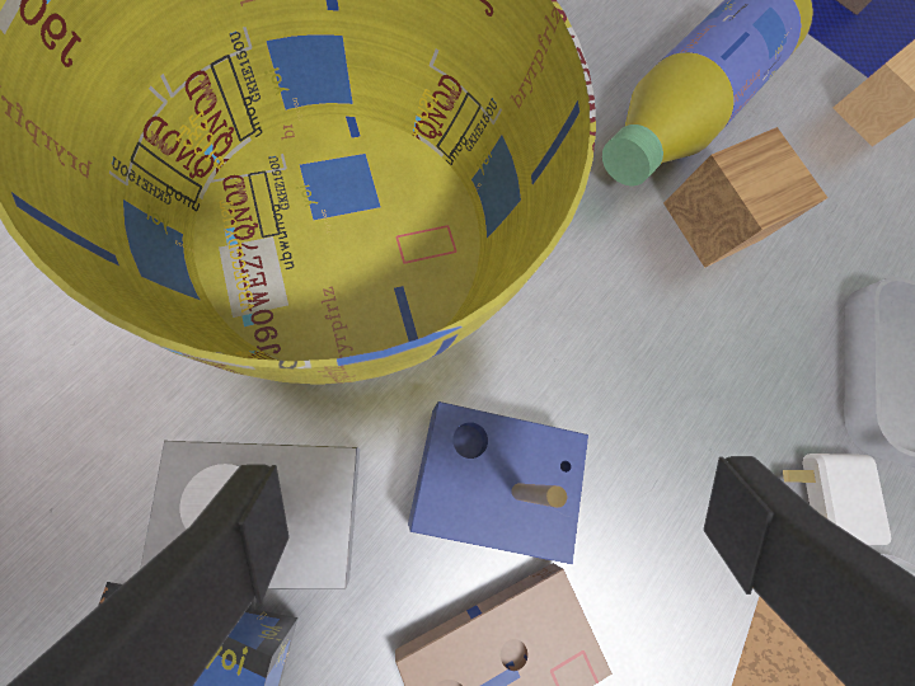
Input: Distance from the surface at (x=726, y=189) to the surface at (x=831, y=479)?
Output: 6 inches
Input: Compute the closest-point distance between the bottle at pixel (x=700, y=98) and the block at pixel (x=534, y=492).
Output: 6 inches
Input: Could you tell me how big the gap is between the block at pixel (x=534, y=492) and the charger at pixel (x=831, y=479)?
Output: 5 inches
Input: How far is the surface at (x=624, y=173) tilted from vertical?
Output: 0 degrees
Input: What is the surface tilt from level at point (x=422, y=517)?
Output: 0 degrees
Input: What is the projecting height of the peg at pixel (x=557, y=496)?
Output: 2 inches
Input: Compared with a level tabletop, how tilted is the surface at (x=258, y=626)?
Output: 90 degrees
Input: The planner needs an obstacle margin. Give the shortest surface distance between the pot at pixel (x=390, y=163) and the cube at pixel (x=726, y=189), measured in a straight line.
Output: 4 inches
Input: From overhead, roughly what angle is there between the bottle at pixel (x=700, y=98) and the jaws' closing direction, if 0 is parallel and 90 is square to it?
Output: 47 degrees
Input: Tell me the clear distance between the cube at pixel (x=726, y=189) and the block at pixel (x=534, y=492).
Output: 5 inches
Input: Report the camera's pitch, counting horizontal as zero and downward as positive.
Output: 73 degrees
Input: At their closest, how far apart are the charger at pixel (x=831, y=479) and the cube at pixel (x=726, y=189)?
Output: 5 inches
